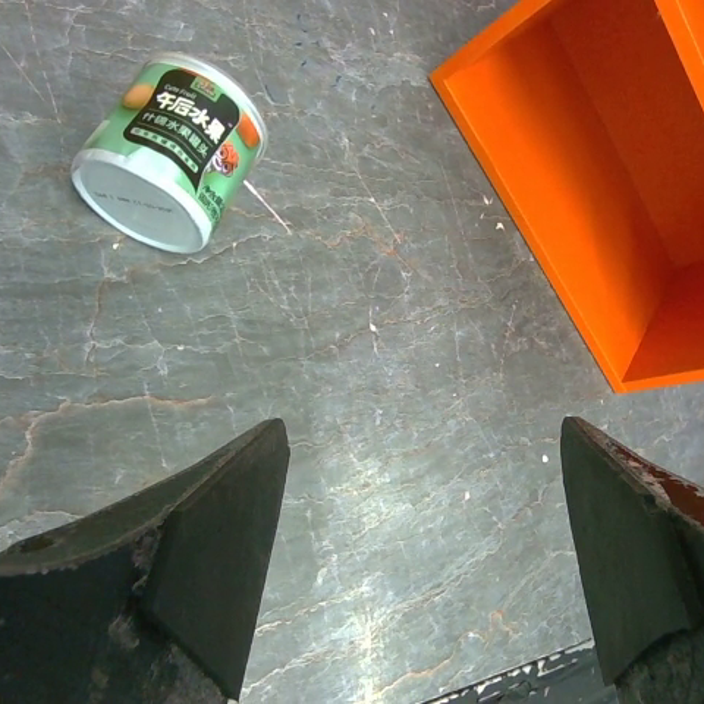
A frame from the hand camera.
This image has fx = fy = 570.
1. Give the straight-line distance between the green-labelled can at pixel (167, 150) and the tool tip.
Approx. 18.0 centimeters
